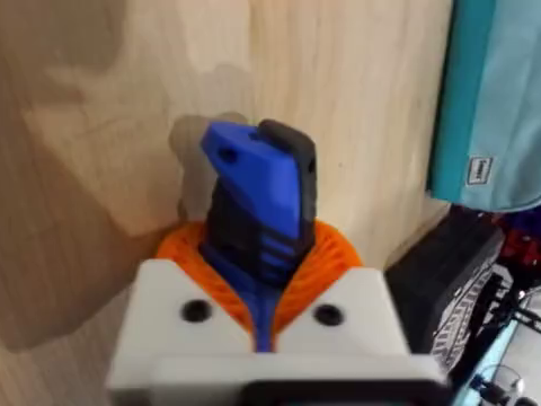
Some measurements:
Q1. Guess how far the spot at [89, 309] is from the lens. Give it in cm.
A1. 17.1 centimeters.

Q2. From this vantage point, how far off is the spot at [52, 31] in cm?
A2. 11.8 centimeters.

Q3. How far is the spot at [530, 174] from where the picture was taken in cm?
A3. 35.6 centimeters.

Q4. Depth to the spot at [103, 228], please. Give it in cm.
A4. 15.9 centimeters.

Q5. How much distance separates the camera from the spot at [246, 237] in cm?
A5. 16.4 centimeters.

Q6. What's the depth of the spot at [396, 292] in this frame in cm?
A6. 39.3 centimeters.

